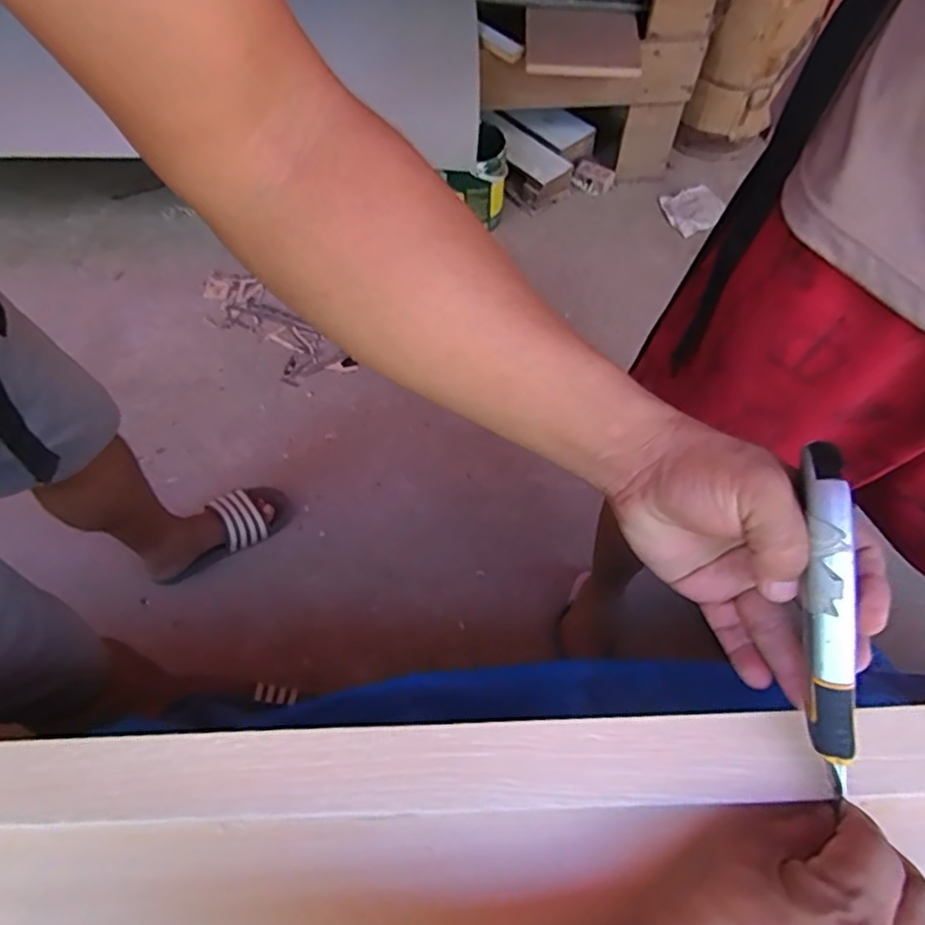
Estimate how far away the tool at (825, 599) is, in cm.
27.2
